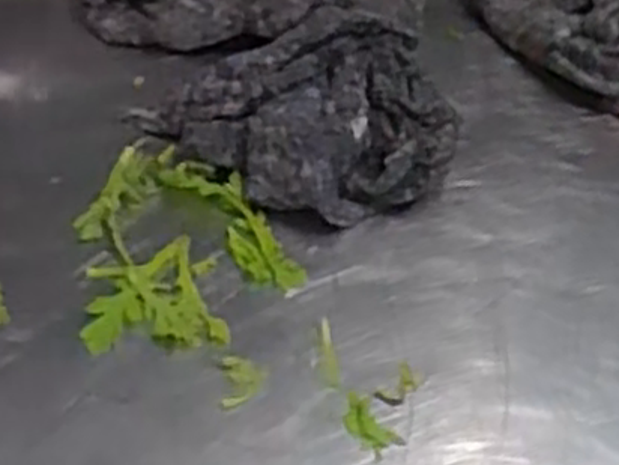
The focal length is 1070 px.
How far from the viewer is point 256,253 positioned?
656 millimetres

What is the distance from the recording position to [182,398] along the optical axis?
584 mm

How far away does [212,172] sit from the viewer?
27.35 inches

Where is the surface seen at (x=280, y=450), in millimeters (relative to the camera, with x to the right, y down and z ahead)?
(-16, 116, 562)

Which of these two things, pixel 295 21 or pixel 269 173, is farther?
pixel 295 21

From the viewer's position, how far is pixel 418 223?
2.212ft

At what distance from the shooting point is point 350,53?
2.276 ft

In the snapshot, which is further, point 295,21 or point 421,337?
point 295,21

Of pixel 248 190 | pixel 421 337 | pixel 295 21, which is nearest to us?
pixel 421 337

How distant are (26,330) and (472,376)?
0.26 metres

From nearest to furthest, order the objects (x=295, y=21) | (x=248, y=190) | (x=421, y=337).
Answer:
1. (x=421, y=337)
2. (x=248, y=190)
3. (x=295, y=21)

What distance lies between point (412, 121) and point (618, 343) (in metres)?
0.18

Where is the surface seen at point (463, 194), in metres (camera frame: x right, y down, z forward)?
(0.099, -0.024, 0.689)

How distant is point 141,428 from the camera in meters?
0.57

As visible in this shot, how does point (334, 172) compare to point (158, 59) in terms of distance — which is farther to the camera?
point (158, 59)

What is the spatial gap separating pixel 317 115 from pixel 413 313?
14.0cm

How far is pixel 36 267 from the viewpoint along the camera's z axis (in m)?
0.66

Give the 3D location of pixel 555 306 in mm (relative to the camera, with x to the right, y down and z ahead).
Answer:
(147, 44, 633)

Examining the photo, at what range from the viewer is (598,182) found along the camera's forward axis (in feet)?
2.30

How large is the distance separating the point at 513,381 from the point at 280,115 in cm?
21.8

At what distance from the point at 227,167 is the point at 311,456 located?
214 mm

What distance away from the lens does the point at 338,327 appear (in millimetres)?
617

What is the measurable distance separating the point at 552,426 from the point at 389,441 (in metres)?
0.09
